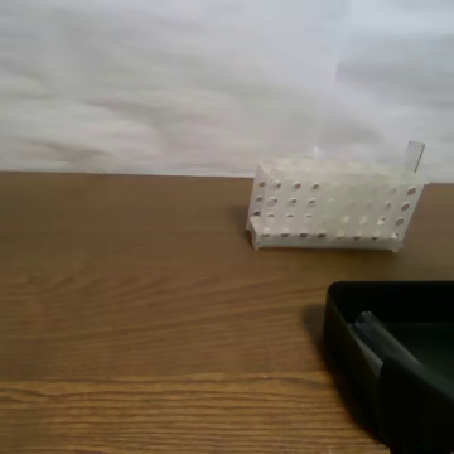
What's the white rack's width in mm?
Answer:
around 101 millimeters
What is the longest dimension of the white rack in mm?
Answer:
around 193 millimeters
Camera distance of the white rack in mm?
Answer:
around 462 millimeters
